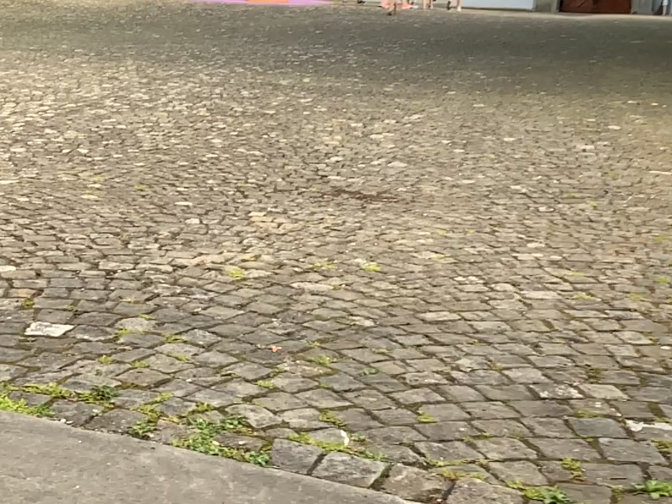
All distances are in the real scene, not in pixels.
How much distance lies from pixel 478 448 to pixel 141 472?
1.92 ft

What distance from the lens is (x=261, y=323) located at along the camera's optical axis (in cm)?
252

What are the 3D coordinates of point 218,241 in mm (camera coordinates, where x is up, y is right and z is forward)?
(34, -402, 3503)

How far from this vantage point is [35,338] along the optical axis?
2.28 meters

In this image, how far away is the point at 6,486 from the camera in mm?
1531

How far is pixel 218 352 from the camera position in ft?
7.41

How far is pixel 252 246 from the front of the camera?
3451 mm

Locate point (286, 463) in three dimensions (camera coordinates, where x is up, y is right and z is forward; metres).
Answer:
(-0.35, -0.08, 1.72)

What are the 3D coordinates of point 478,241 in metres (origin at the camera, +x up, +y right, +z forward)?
(0.04, 0.51, 3.72)

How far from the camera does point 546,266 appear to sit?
338 centimetres

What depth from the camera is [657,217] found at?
14.4 feet

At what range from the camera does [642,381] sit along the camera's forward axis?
2.25m

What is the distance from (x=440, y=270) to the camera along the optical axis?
3243 mm
